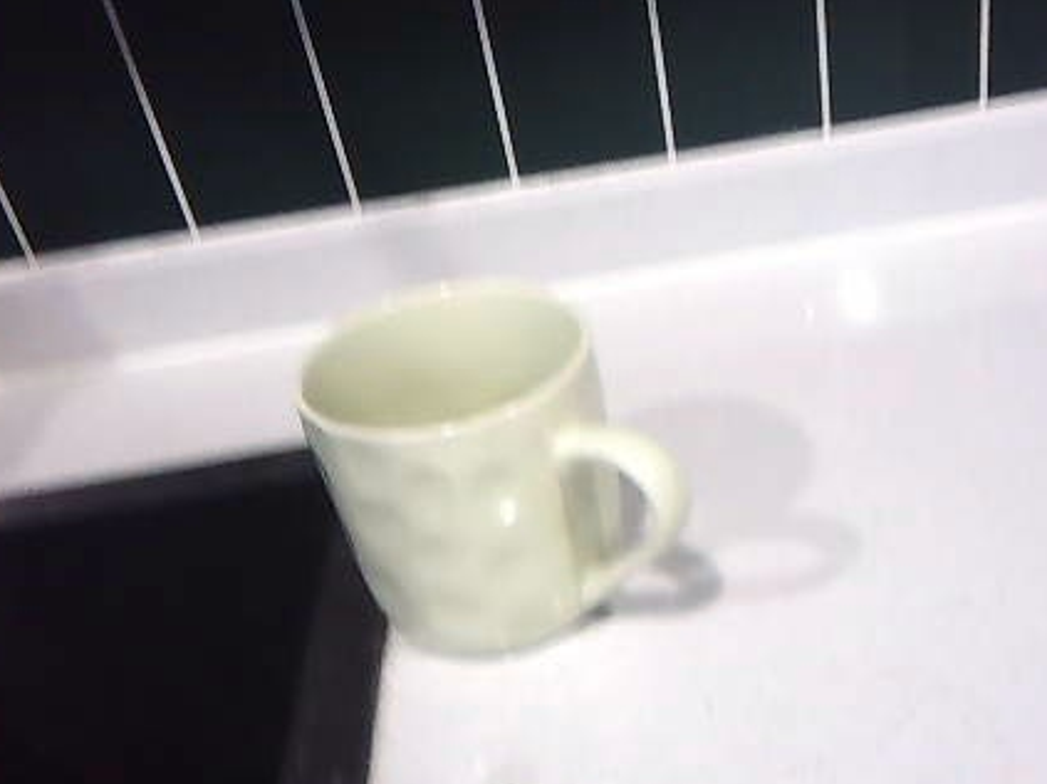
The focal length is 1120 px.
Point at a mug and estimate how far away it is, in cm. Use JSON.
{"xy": [469, 468], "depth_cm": 30.5}
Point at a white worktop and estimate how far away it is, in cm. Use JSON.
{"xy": [1035, 560], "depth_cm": 35.6}
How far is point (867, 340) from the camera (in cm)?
48.4
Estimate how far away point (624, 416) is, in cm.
45.7
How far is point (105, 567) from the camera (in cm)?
44.9
